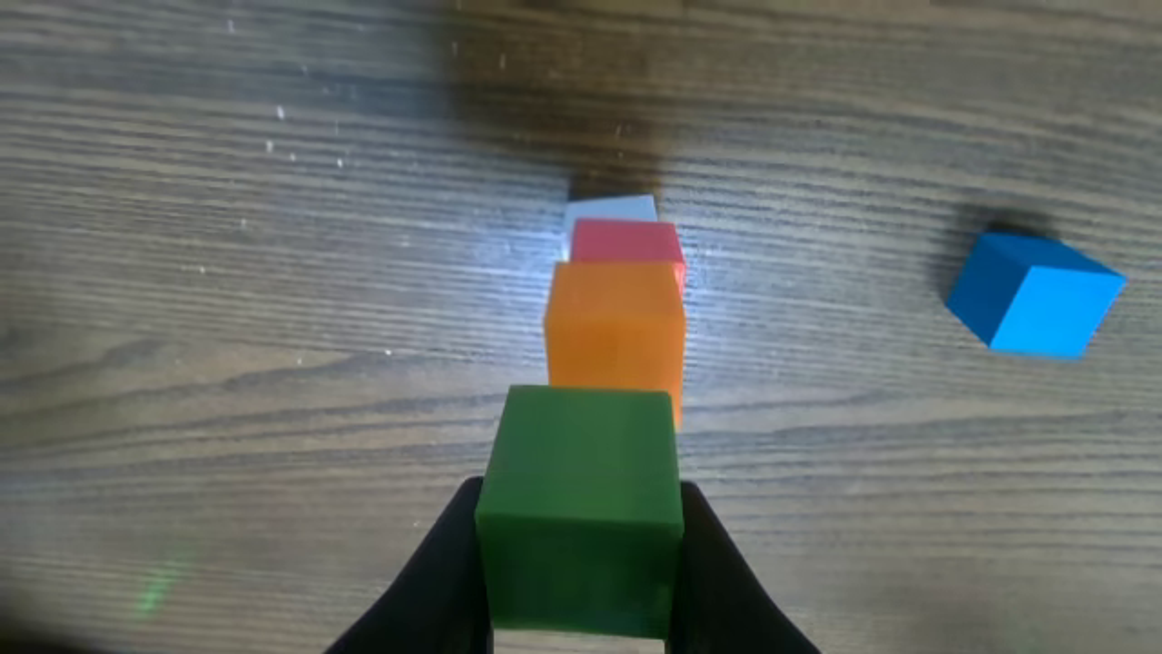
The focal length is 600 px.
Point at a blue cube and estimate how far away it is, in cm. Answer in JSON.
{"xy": [1035, 293], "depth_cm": 15.7}
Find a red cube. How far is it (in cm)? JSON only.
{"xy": [610, 242], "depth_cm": 13.9}
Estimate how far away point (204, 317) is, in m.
0.204
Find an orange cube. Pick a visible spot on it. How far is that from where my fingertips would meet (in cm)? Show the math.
Where the fingertips would meet: at (580, 515), depth ≈ 9.9 cm
Orange cube: at (614, 315), depth ≈ 11.1 cm
Forward = object depth - fingertip depth = 11.1 - 9.9 = 1.2 cm
Right of the fingertips ≈ 0.6 cm
Down from the fingertips ≈ -3.4 cm
Distance = sqrt(forward^2 + right^2 + down^2) = sqrt(1.2^2 + 0.6^2 + (-3.4)^2) = 3.7 cm
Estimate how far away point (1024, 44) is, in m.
0.153
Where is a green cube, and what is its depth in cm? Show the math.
Position in the image: (578, 509)
Opposite edges: (478, 507), (681, 515)
Size in pixels = sqrt((681 - 478)^2 + (515 - 507)^2) = 203 px
Actual size ≈ 2.7 cm
Depth = focal length * actual size / size in pixels = 600 * 2.7 / 203 = 8.0 cm
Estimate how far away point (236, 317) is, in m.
0.203
